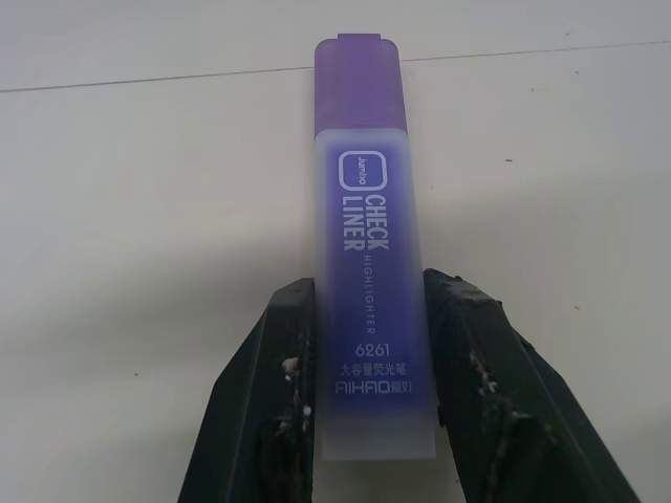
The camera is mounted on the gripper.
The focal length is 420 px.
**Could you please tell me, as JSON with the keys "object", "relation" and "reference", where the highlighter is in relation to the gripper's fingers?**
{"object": "highlighter", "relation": "between", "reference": "the two black gripper fingers"}

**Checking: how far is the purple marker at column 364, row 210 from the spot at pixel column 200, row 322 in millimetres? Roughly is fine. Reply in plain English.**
They're about 51 millimetres apart.

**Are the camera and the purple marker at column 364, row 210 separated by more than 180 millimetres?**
no

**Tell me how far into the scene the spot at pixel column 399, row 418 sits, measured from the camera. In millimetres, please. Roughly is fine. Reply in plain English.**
I'd estimate 80 millimetres.

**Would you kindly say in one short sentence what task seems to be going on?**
The gripper seems to be picking up or holding a highlighter.

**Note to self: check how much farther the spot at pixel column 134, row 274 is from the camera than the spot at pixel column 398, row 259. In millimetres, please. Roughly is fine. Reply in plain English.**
It's 21 millimetres farther away.

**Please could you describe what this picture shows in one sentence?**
A purple-capped AIHAO Check Liner highlighter sits between two black gripper fingers against a pale, lightly marked surface.

